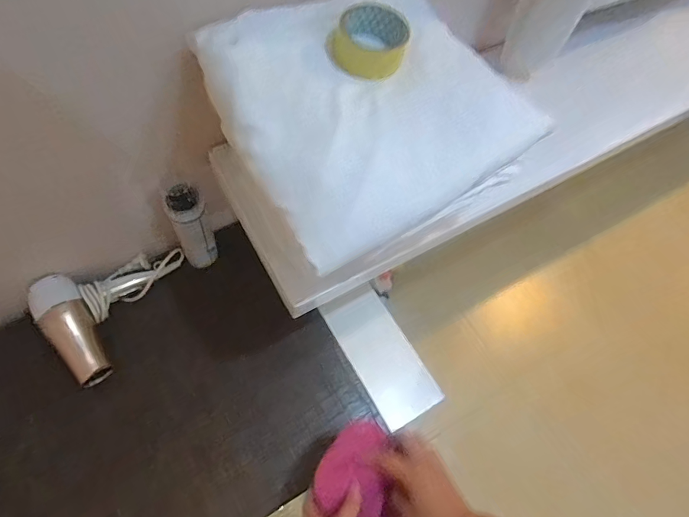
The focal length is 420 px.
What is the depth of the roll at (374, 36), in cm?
52.4
